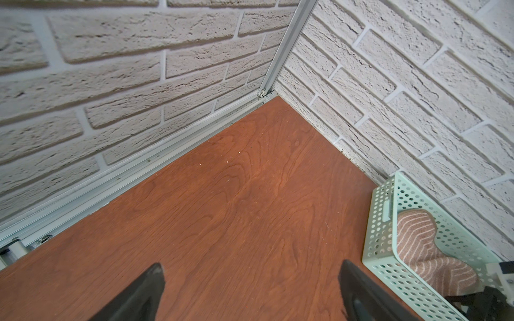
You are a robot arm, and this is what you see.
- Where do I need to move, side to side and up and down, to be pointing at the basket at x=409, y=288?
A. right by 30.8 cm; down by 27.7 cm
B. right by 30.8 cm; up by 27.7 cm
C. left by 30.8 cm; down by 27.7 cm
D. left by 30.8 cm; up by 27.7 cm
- A
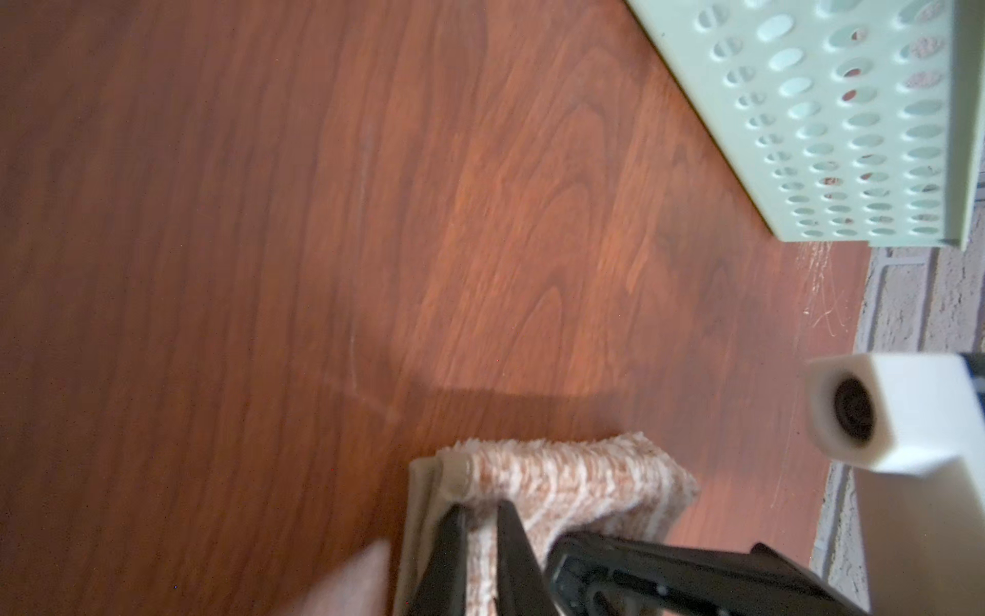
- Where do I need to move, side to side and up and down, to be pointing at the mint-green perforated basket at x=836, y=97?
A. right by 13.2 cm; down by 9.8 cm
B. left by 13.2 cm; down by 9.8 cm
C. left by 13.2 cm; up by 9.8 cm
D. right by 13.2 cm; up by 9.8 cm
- D
